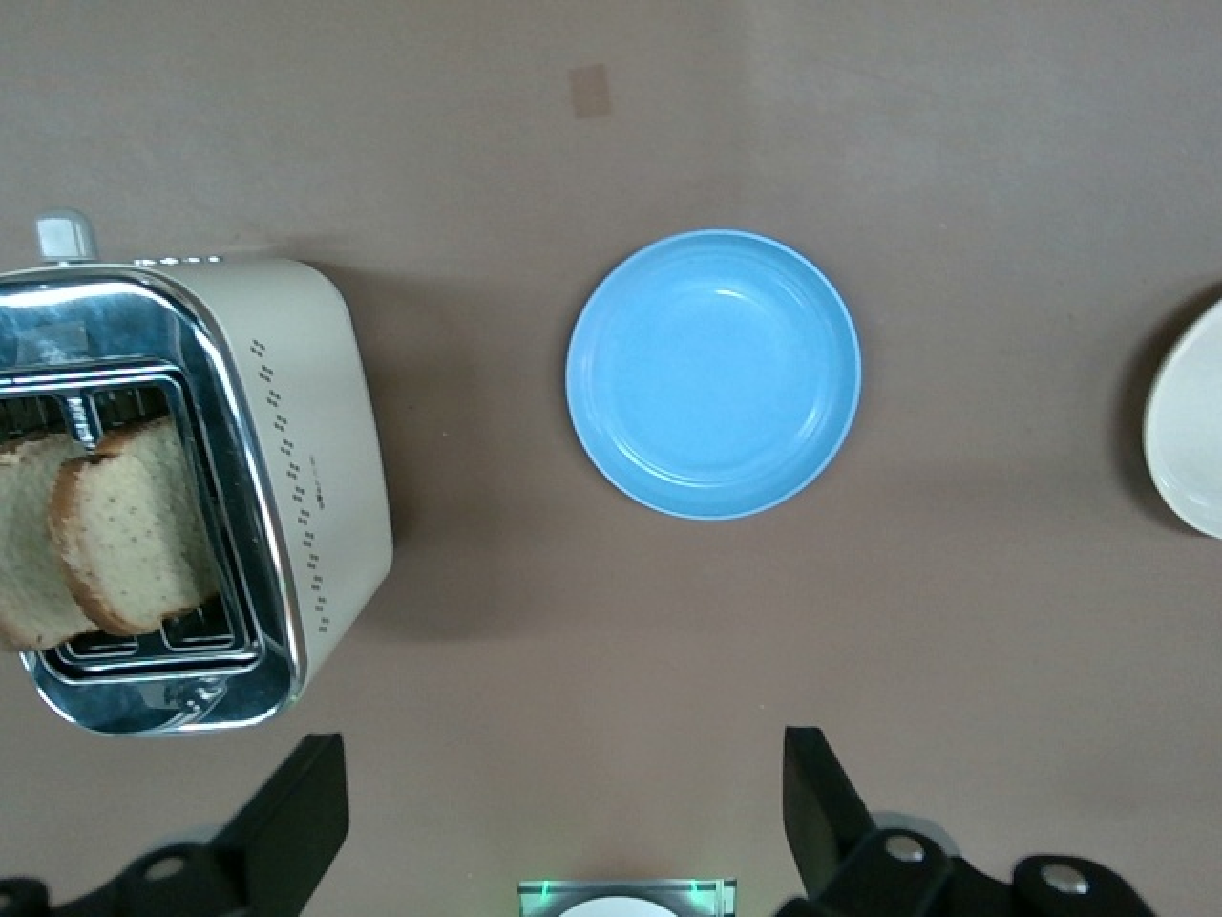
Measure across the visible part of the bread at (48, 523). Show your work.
Physical span ≈ 10.3 cm
Opposite edges: (48, 436), (48, 646)
Span in the image = 646 − 436 = 210 px
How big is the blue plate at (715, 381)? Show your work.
Physical span ≈ 19.7 cm
Opposite edges: (568, 374), (860, 374)
Span in the image = 860 − 568 = 292 px
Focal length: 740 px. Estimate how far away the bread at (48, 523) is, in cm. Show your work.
Distance = focal length × physical span ÷ span in the image = 740 × 10.3 ÷ 210 = 36.3 cm
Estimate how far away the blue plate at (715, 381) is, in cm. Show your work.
Distance = focal length × physical span ÷ span in the image = 740 × 19.7 ÷ 292 = 49.9 cm
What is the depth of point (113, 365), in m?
0.34
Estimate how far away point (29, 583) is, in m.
0.35
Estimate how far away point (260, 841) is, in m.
0.11
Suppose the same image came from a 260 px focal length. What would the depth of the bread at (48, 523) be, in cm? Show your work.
Distance = focal length × physical span ÷ span in the image = 260 × 10.3 ÷ 210 = 12.8 cm
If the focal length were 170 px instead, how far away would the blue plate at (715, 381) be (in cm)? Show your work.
Distance = focal length × physical span ÷ span in the image = 170 × 19.7 ÷ 292 = 11.5 cm
